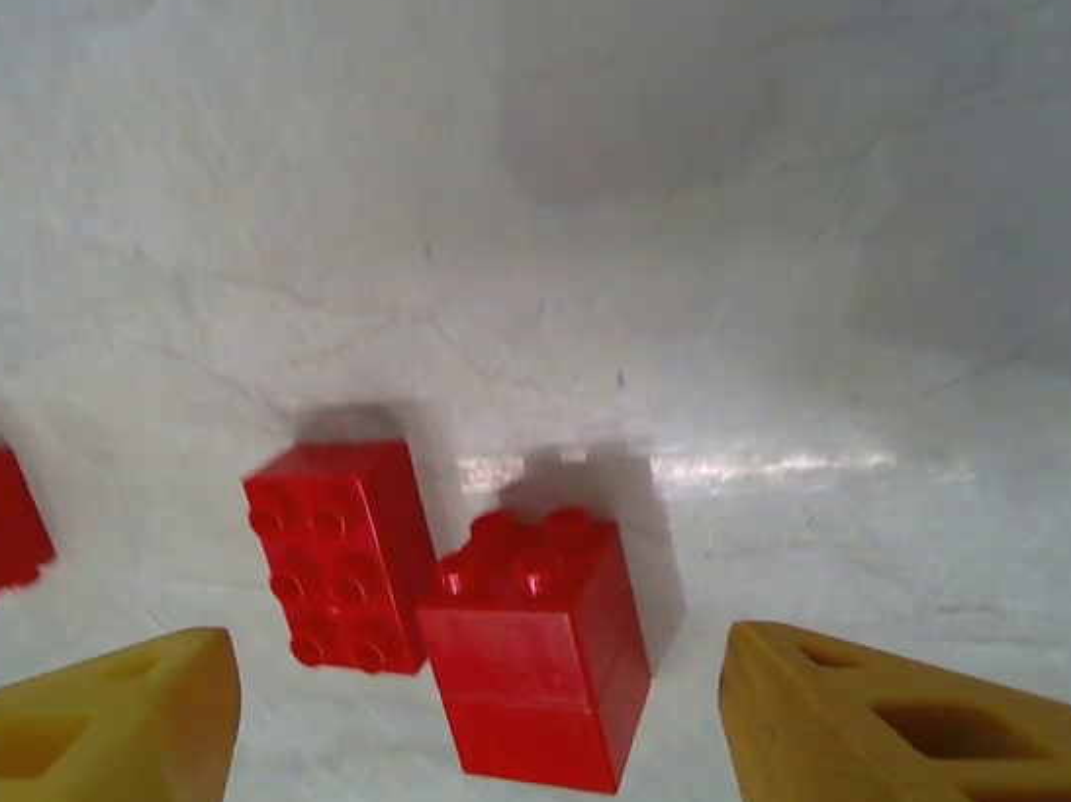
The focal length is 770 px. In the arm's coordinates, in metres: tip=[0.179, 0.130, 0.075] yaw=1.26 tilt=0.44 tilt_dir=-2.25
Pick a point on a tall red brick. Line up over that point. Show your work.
Tall red brick: at (543, 669)
Going straight down, the gripper lands at: (611, 464)
Offset right in the image ≈ -0.003 m
Offset up in the image ≈ -0.027 m
Image right, in the arm's axes = (cos(yaw), sin(yaw)) = (cos(1.26), sin(1.26)) = (0.306, 0.952)
Image up, in the arm's axes = (-sin(yaw), cos(yaw)) = (-0.952, 0.306)
Move = offset right × image right + offset up × image up = -0.003 × (0.306, 0.952) + (-0.027) × (-0.952, 0.306) = (0.025, -0.011) m
New position = tip + move = (0.179, 0.130) + (0.025, -0.011) = (0.204, 0.119) m
Distance to move = √(0.025² + (-0.011)²) = 0.027 m
Lined up already (within 0.02 m)? 0.027 ≥ 0.02, so no
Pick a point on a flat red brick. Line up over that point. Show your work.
Flat red brick: at (337, 552)
Going straight down, the gripper lands at: (611, 464)
Offset right in the image ≈ -0.052 m
Offset up in the image ≈ -0.021 m
Image right, in the arm's axes = (cos(yaw), sin(yaw)) = (cos(1.26), sin(1.26)) = (0.306, 0.952)
Image up, in the arm's axes = (-sin(yaw), cos(yaw)) = (-0.952, 0.306)
Move = offset right × image right + offset up × image up = -0.052 × (0.306, 0.952) + (-0.021) × (-0.952, 0.306) = (0.004, -0.056) m
New position = tip + move = (0.179, 0.130) + (0.004, -0.056) = (0.183, 0.074) m
Distance to move = √(0.004² + (-0.056)²) = 0.056 m
Lined up already (within 0.02 m)? 0.056 ≥ 0.02, so no
